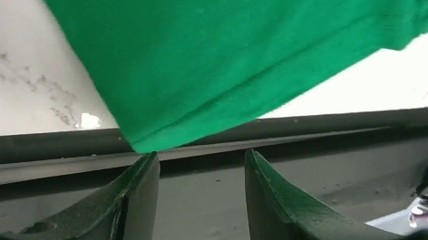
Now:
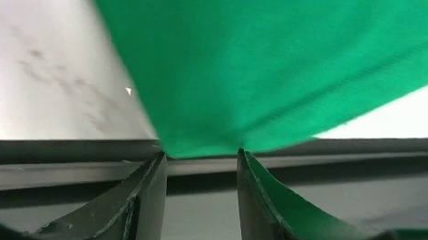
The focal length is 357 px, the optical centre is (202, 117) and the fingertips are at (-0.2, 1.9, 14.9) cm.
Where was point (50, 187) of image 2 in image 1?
[23, 182]
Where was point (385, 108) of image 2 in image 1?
[322, 86]
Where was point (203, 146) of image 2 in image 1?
[162, 131]
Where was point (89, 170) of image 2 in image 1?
[60, 165]
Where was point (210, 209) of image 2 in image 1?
[185, 191]
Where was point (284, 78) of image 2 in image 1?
[223, 63]
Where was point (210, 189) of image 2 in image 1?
[184, 172]
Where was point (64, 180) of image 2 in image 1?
[37, 175]
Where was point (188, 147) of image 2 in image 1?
[148, 133]
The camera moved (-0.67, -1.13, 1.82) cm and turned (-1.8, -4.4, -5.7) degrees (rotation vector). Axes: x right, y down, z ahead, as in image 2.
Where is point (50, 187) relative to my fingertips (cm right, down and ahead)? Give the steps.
In image 1: (23, 182)
Lens distortion: small
With the camera's turn undone = (23, 182) rotated by (1.8, 4.4, 5.7) degrees = (52, 152)
Shift in y = 152 - 187 = -35 px
Pixels from centre = 152 - 117 = 35 px
Depth = (focal length * move down - pixels from centre * move ahead) / shift = (357 * (-1.13) - 35 * 1.82) / (-35) = (-403.41 - 63.7) / (-35) = -467.11 / (-35) = 13.3 cm
Right of the camera = (x - centre x) * depth / focal length = (50 - 202) * 13.3 / 357 = -5.7 cm
Down from the camera = (y - centre y) * depth / focal length = (187 - 117) * 13.3 / 357 = 2.6 cm
Offset = (right, down, depth) - fingertips = (-5.7, 2.6, 13.3) - (-0.2, 1.9, 14.9) = (-5.5, 0.7, -1.6) cm
Between the fingers? no
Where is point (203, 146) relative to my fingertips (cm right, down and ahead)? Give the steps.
In image 1: (162, 131)
Lens distortion: small
With the camera's turn undone = (162, 131) rotated by (1.8, 4.4, 5.7) degrees = (189, 117)
Shift in y = 117 - 146 = -29 px
Pixels from centre = 117 - 117 = 0 px
Depth = (focal length * move down - pixels from centre * move ahead) / shift = (357 * (-1.13) - 0 * 1.82) / (-29) = (-403.41 - 0) / (-29) = -403.41 / (-29) = 13.9 cm
Right of the camera = (x - centre x) * depth / focal length = (203 - 202) * 13.9 / 357 = 0.0 cm
Down from the camera = (y - centre y) * depth / focal length = (146 - 117) * 13.9 / 357 = 1.1 cm
Offset = (right, down, depth) - fingertips = (0.0, 1.1, 13.9) - (-0.2, 1.9, 14.9) = (0.2, -0.8, -1.0) cm
Between the fingers? maybe
